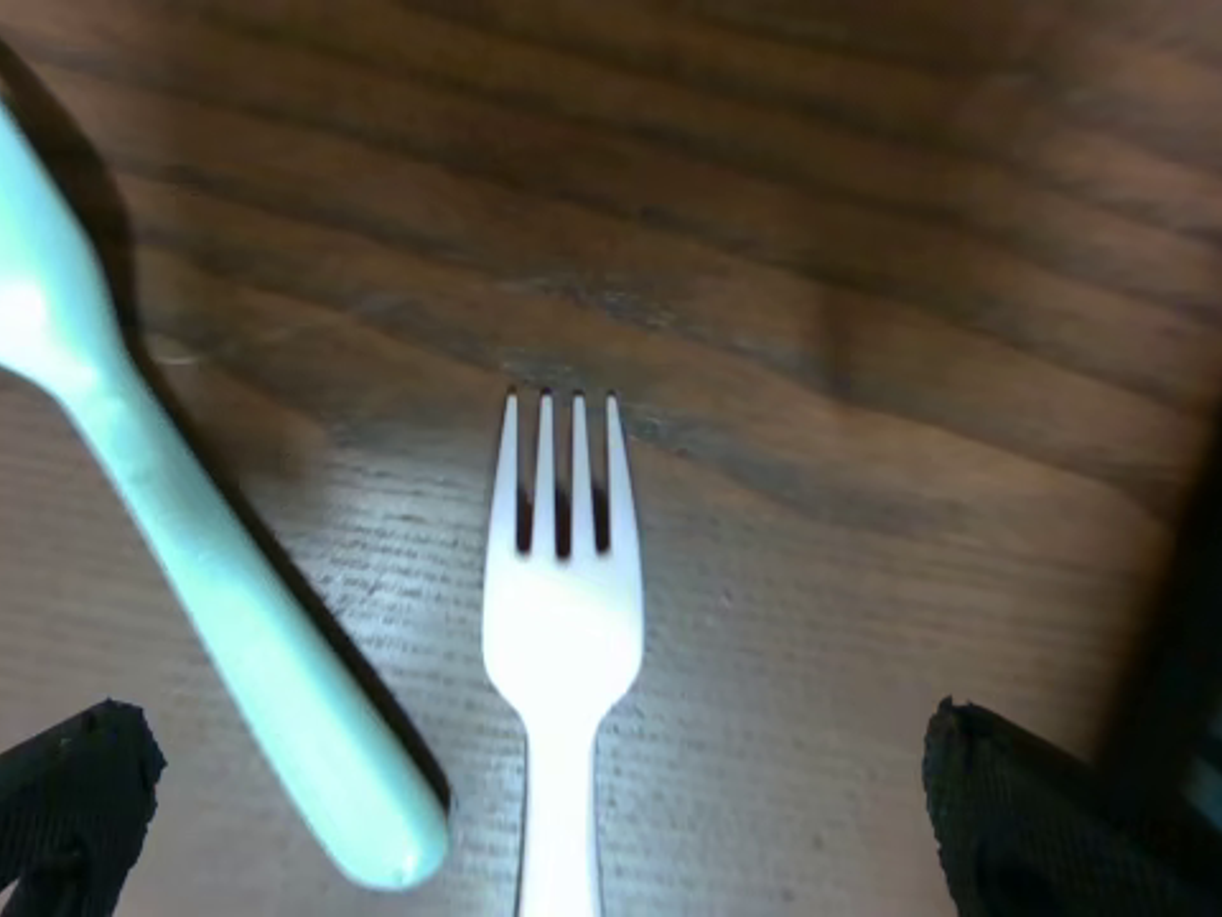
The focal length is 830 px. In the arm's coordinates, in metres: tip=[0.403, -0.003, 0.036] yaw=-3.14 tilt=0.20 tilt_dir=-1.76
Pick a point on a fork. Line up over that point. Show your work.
Fork: pixel (561, 594)
Spot straight below the gripper: (516, 610)
Offset right in the picture ≈ 0.007 m
Offset up in the picture ≈ 0.002 m
Picture right, in the arm's axes = (cos(yaw), sin(yaw)) = (cos(-3.14), sin(-3.14)) = (-1.000, -0.002)
Picture up, in the arm's axes = (-sin(yaw), cos(yaw)) = (0.002, -1.000)
Move = offset right × picture right + offset up × picture up = 0.007 × (-1.000, -0.002) + 0.002 × (0.002, -1.000) = (-0.007, -0.002) m
Goal = tip + move = (0.403, -0.003) + (-0.007, -0.002) = (0.396, -0.005) m
Length of the move = √((-0.007)² + (-0.002)²) = 0.007 m
Lined up to begin with (within 0.02 m)? 0.007 < 0.02, so yes
